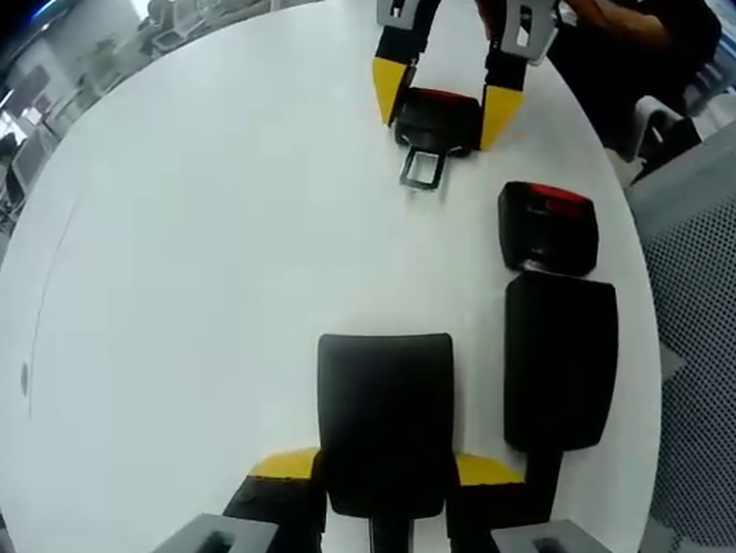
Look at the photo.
Which is nearer in depth, the point at [621, 329] or the point at [341, 359]?
Answer: The point at [341, 359]
How far away does the point at [282, 80] sit from the point where this was shot? Measure in inches.
Answer: About 9.0 inches
In three-dimensional space, how far apart are the point at [349, 87] and the point at [282, 80]? Measure in inches.
Answer: About 2.8 inches
Could you work out the distance between the point at [596, 248] and the point at [621, 329]? Measure in inches.
Answer: About 2.1 inches
